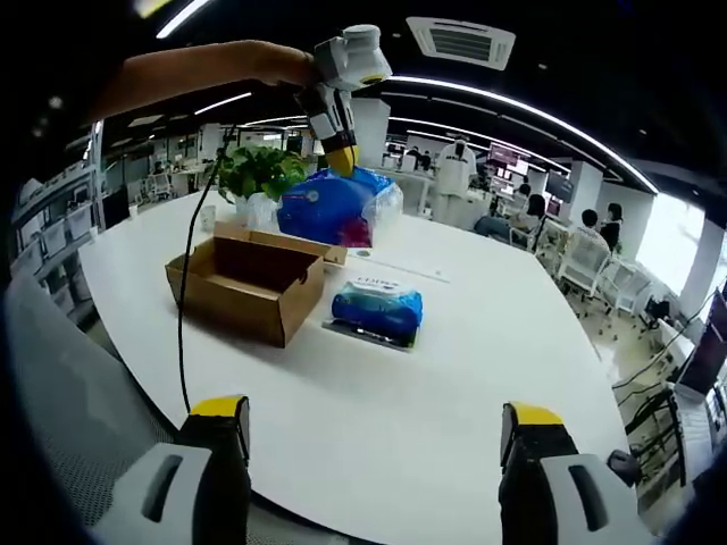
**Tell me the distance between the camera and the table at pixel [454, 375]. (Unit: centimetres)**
Roughly 34.3 cm.

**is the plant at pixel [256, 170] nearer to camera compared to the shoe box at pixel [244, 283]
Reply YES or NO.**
NO

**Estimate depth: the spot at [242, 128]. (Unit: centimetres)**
The depth is 448.9 cm.

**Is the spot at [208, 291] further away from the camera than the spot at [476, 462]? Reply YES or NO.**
YES

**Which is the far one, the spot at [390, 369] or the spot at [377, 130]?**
the spot at [377, 130]

